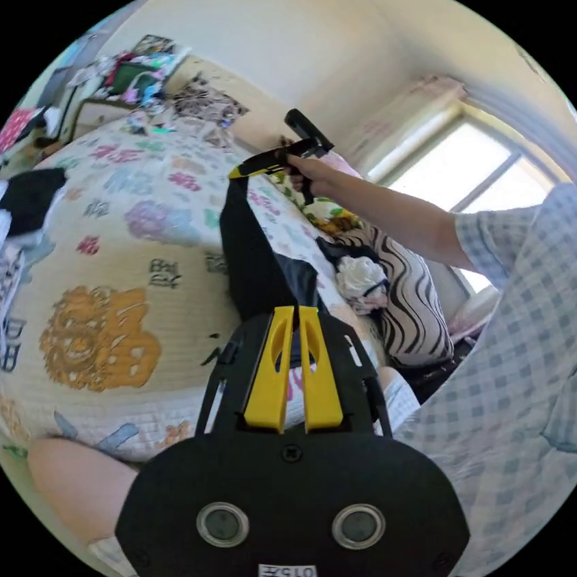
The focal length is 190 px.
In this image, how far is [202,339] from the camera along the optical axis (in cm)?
30.4

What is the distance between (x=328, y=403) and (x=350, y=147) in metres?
2.264

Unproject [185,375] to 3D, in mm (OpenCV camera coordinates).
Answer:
(-158, 128, 247)

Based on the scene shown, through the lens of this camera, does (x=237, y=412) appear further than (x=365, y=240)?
No

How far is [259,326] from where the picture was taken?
0.103 meters

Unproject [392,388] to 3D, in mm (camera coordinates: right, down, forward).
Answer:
(314, 297, 475)

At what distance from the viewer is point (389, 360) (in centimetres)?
71.2

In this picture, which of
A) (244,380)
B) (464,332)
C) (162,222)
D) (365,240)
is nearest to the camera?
(244,380)

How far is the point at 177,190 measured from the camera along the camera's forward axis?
1.674 feet

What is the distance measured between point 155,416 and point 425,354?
0.857 m

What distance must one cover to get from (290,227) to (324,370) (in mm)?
885

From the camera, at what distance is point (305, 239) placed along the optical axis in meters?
0.936

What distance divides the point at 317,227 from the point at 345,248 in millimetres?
312

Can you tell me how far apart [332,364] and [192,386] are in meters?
0.260

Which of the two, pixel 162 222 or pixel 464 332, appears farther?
pixel 464 332

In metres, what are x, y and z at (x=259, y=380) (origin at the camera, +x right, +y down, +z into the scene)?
(-0.012, 0.038, 0.073)

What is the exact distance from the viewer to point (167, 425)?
0.610ft

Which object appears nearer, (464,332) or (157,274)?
(157,274)

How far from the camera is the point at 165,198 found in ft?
1.481

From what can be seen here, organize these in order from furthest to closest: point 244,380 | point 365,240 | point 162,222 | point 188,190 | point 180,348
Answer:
point 365,240 > point 188,190 > point 162,222 > point 180,348 > point 244,380

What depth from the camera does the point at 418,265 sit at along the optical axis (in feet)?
2.849

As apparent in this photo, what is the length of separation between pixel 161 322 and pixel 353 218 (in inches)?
53.97

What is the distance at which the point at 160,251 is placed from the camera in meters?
0.346
